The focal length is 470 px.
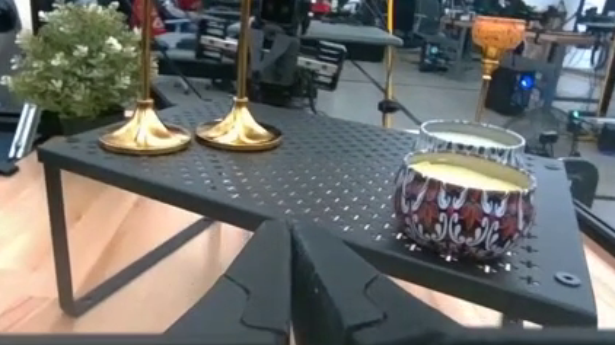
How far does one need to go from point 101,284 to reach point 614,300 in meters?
0.458

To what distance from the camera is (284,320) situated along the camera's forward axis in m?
0.061

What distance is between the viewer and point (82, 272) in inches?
15.74

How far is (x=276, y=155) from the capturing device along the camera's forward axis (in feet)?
1.104

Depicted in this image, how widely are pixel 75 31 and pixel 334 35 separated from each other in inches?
32.71

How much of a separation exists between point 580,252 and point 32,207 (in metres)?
0.507

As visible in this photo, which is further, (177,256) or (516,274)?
(177,256)

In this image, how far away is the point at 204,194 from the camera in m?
0.259

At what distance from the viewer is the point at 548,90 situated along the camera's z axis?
173.34 inches

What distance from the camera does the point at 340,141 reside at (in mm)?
382

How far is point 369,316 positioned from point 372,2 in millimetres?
1584

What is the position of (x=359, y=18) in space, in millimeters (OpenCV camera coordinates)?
(166, -510, 1573)

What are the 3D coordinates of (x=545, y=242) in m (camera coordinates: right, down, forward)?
(0.116, 0.034, 0.251)

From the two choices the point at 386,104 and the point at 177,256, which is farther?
the point at 386,104

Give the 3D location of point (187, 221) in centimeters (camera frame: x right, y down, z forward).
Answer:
(-13.4, 5.5, 51.2)

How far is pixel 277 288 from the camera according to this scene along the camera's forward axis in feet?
0.227

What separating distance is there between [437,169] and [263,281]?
174 mm

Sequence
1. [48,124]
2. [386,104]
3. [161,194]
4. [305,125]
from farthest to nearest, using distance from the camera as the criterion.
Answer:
[386,104], [48,124], [305,125], [161,194]

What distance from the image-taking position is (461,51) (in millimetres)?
5375

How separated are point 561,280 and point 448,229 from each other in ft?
0.169

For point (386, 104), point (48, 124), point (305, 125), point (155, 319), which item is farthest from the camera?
point (386, 104)

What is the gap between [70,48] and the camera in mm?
522

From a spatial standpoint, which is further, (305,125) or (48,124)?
(48,124)
